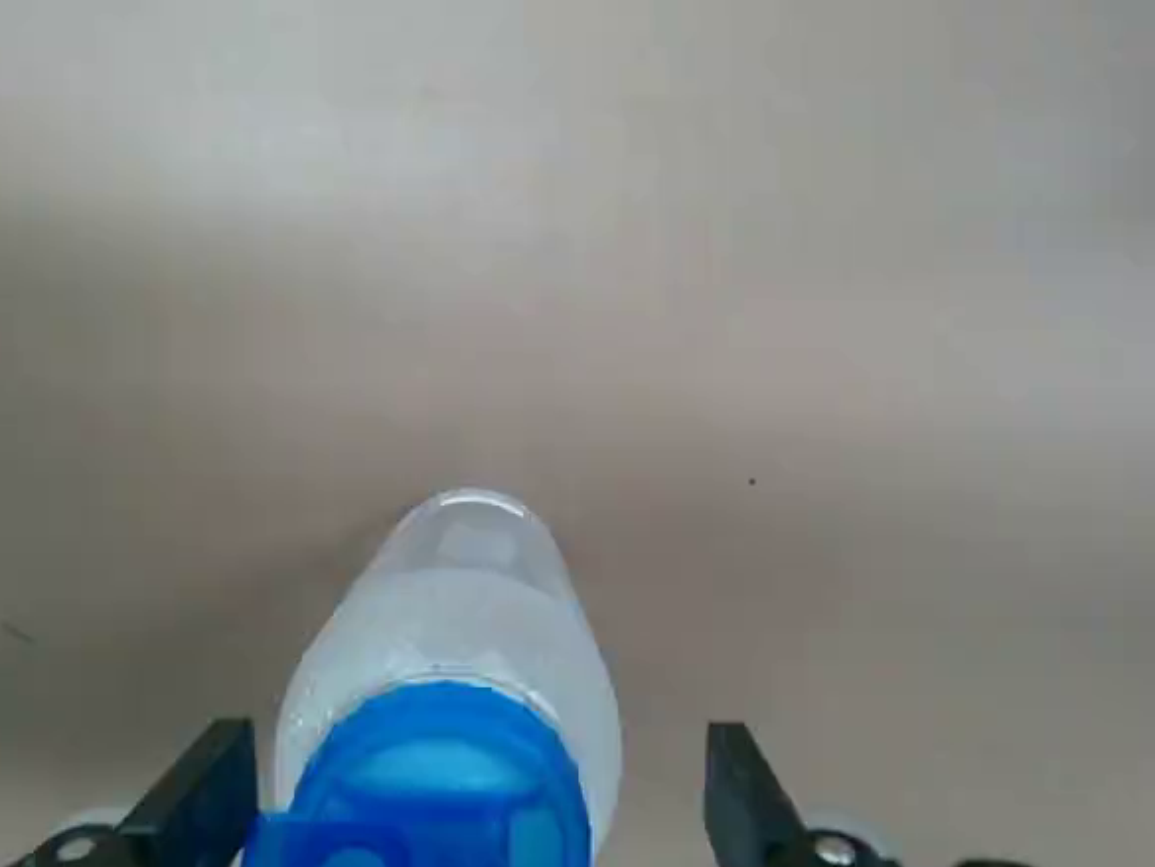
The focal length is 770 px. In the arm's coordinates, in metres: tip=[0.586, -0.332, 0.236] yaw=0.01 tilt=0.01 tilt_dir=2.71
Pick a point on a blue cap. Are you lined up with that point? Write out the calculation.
Blue cap: at (433, 830)
Going straight down, the gripper lands at: (486, 733)
Gap right in the picture ≈ -0.006 m
Gap up in the picture ≈ 0.000 m
Picture right, in the arm's axes = (cos(yaw), sin(yaw)) = (cos(0.01), sin(0.01)) = (1.000, 0.010)
Picture up, in the arm's axes = (-sin(yaw), cos(yaw)) = (-0.010, 1.000)
Move = gap right × picture right + gap up × picture up = -0.006 × (1.000, 0.010) + 0.000 × (-0.010, 1.000) = (-0.006, 0.000) m
Goal = tip + move = (0.586, -0.332) + (-0.006, 0.000) = (0.580, -0.332) m
Length of the move = √((-0.006)² + 0.000²) = 0.006 m
Lined up (within 0.02 m)? 0.006 < 0.02, so yes
